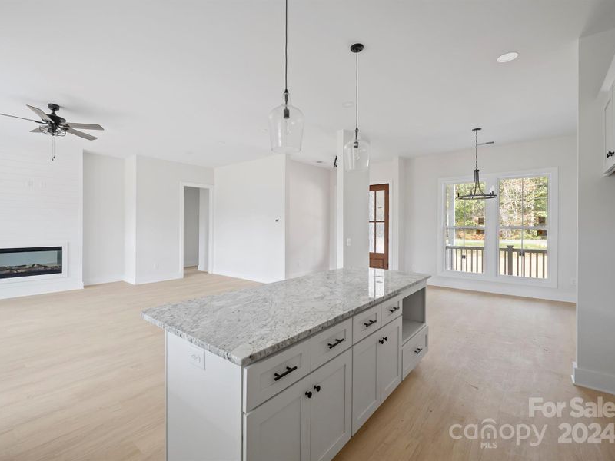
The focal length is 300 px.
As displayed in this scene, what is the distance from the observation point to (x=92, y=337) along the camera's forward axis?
10.9ft

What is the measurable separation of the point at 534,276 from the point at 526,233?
76 cm

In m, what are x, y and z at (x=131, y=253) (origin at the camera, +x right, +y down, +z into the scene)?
(-3.83, 0.49, 6.36)

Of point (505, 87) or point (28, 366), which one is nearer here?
point (28, 366)

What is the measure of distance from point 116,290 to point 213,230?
8.74 feet

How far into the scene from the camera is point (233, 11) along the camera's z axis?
81.9 inches

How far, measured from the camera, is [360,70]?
9.51 ft

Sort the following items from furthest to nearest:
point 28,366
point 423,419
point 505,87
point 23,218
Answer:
point 23,218 > point 505,87 > point 28,366 > point 423,419

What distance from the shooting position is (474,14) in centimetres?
216

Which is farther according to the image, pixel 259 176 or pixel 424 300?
pixel 259 176

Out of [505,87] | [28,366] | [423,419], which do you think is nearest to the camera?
[423,419]

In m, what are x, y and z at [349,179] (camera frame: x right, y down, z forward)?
(0.63, -0.78, 4.64)

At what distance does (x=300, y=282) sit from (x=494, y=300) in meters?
4.48

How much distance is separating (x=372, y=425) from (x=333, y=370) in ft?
2.58

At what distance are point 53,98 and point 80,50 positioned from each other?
54.8 inches

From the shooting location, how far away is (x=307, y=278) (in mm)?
2580

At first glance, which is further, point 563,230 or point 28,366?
point 563,230

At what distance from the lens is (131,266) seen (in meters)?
6.36

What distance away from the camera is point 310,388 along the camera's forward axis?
138 centimetres

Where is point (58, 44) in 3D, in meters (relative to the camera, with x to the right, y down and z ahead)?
(-2.05, -1.53, 2.38)

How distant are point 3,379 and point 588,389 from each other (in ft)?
15.7

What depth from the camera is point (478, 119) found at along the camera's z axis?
432 cm

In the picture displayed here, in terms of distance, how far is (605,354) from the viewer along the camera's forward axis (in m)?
2.47
